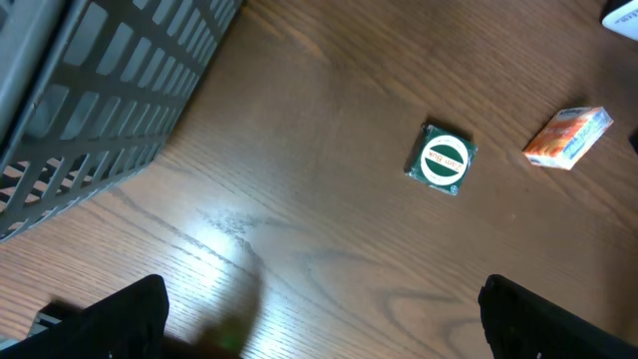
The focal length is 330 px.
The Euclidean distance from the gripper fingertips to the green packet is 30cm.
